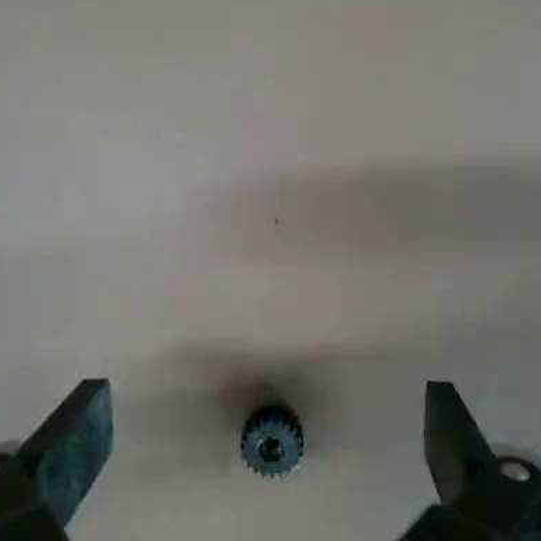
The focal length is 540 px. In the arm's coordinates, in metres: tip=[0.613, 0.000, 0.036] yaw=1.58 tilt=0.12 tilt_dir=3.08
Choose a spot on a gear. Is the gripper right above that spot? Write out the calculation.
Gear: pixel (270, 441)
Spot straight below the gripper: (277, 355)
Offset right in the picture ≈ -0.002 m
Offset up in the picture ≈ -0.029 m
Picture right, in the arm's axes = (cos(yaw), sin(yaw)) = (cos(1.58), sin(1.58)) = (-0.009, 1.000)
Picture up, in the arm's axes = (-sin(yaw), cos(yaw)) = (-1.000, -0.009)
Move = offset right × picture right + offset up × picture up = -0.002 × (-0.009, 1.000) + (-0.029) × (-1.000, -0.009) = (0.029, -0.002) m
New position = tip + move = (0.613, 0.000) + (0.029, -0.002) = (0.642, -0.002) m
Length of the move = √(0.029² + (-0.002)²) = 0.029 m
Lined up (within 0.02 m)? 0.029 ≥ 0.02, so no
